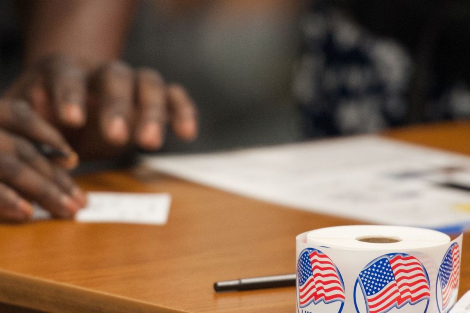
Between the small white card at x=122, y=208 and the black pen at x=256, y=283, the distance is 23 cm.
Taking its longest dimension, the small white card at x=122, y=208 measures about 10 cm.
Checking the black pen at x=256, y=283 against the small white card at x=122, y=208, the one with less depth is the black pen.
